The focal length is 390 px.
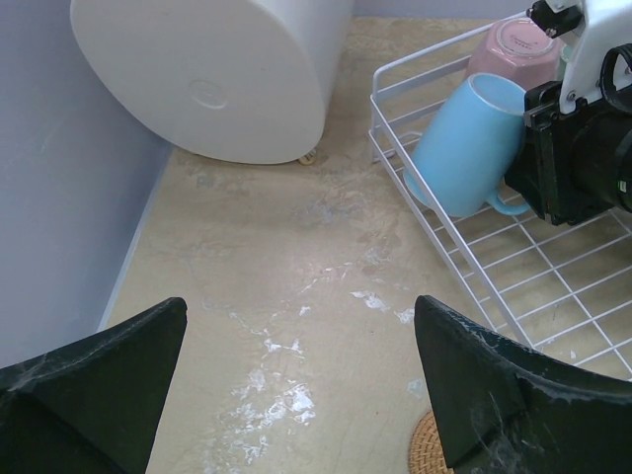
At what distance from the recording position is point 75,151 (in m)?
0.40

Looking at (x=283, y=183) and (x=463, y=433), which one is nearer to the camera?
(x=463, y=433)

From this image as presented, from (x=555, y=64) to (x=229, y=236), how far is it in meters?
0.36

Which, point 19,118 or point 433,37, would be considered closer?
point 19,118

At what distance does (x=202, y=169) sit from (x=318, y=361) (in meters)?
0.28

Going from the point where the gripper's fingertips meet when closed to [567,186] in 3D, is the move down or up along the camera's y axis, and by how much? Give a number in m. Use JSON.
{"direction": "up", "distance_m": 0.062}

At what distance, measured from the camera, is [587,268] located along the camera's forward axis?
0.39 meters

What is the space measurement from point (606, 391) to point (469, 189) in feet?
0.97

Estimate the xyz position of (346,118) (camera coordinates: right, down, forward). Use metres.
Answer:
(0.033, -0.160, 0.506)

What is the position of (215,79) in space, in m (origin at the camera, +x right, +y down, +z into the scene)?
(-0.095, -0.145, 0.345)

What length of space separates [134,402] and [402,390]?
304mm

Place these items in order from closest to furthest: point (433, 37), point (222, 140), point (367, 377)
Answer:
point (367, 377)
point (222, 140)
point (433, 37)

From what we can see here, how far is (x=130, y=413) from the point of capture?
104 millimetres

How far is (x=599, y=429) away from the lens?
52 millimetres

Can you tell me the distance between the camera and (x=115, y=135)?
0.45 meters

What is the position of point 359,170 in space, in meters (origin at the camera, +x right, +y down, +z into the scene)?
(0.048, -0.086, 0.471)

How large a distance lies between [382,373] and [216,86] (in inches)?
12.36

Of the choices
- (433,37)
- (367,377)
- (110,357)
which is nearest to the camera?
(110,357)

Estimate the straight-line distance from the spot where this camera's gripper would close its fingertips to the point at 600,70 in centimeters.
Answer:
23.3

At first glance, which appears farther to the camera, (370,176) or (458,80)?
(458,80)

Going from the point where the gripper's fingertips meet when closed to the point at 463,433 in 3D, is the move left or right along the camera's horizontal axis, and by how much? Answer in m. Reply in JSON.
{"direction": "right", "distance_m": 0.046}

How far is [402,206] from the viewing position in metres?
0.44

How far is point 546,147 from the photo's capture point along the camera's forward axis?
0.25 m

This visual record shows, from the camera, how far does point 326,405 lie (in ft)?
1.20

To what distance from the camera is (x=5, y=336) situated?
1.124ft

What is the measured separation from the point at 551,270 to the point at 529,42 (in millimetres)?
219

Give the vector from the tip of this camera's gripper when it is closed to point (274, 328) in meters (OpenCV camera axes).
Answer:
(-0.041, 0.067, 0.253)
